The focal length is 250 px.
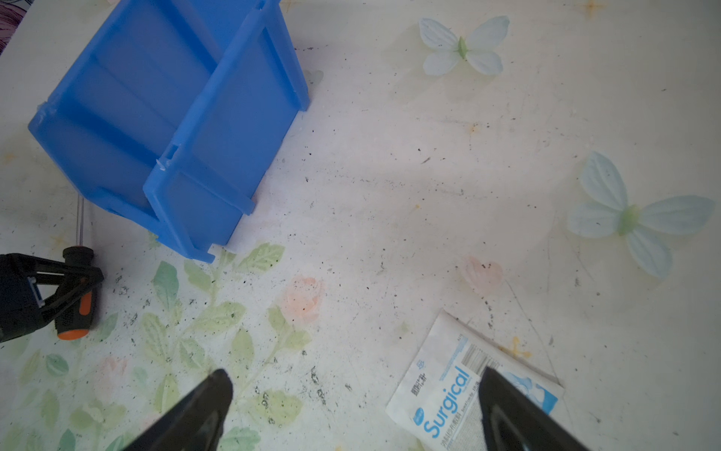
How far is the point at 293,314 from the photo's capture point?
0.837 ft

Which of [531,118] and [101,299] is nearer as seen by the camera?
[531,118]

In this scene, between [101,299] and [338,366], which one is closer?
[338,366]

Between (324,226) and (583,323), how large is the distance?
24.7 centimetres

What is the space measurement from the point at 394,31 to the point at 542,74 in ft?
0.58

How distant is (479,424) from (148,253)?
0.38m

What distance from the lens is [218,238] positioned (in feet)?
0.88

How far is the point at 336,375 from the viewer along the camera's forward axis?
23.5 centimetres

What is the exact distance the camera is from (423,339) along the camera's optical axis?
23.1 centimetres

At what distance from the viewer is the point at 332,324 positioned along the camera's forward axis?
24.7 centimetres

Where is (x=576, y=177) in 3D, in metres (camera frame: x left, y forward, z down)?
(-0.214, 0.243, -0.053)

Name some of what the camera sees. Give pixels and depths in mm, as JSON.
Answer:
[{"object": "shaft", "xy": [81, 218], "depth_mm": 328}]

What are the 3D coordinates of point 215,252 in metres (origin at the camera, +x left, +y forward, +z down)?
(0.155, 0.285, 0.018)

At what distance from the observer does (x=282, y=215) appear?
0.925 ft

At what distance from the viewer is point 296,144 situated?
0.987 feet

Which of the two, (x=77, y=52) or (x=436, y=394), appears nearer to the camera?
(x=436, y=394)

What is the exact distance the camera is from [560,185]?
0.798 feet

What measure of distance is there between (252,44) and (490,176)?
9.66 inches
